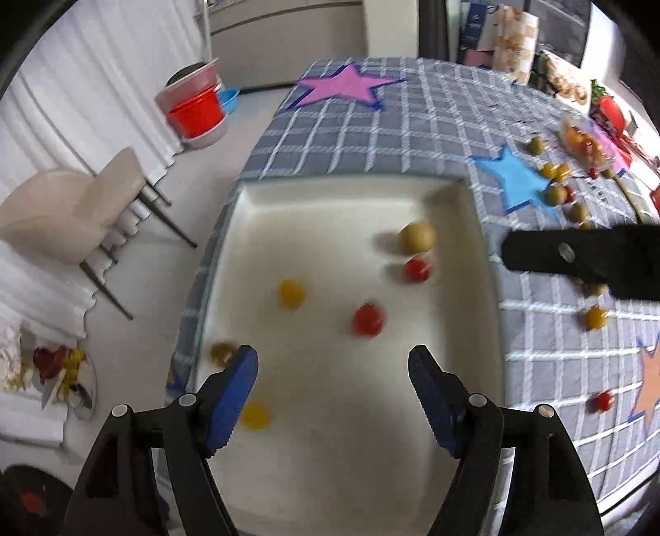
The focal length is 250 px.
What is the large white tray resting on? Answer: A table with a grey checked cloth
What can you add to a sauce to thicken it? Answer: Cornstarch mixed with cold water
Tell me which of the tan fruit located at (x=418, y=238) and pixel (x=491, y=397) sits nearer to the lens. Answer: Pixel (x=491, y=397)
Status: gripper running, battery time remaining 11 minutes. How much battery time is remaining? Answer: 11 minutes
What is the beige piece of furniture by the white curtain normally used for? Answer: It is used for sitting on.
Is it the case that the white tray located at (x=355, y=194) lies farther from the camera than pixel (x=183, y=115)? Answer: Nope
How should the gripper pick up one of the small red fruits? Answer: Gently, without squeezing hard
